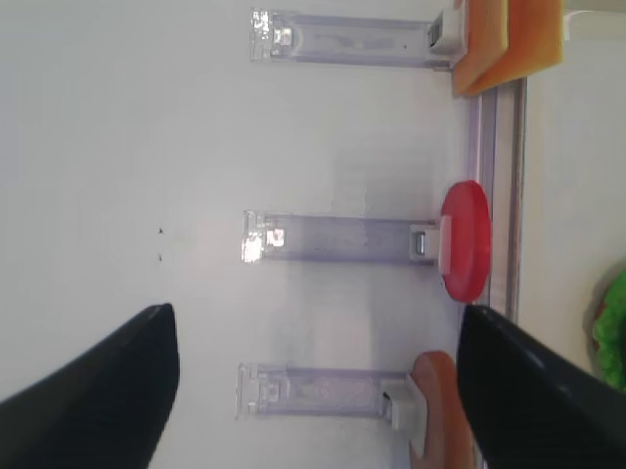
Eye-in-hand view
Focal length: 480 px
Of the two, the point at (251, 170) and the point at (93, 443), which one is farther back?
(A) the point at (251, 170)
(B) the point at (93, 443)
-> (A)
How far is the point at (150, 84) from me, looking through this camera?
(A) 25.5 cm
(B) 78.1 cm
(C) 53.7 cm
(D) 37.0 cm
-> (D)
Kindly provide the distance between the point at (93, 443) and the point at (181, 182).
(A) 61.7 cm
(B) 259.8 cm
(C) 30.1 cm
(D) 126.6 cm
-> (C)
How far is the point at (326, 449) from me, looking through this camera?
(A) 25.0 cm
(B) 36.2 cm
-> (B)
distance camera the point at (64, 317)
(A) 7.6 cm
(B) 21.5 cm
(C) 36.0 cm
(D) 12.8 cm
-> (C)
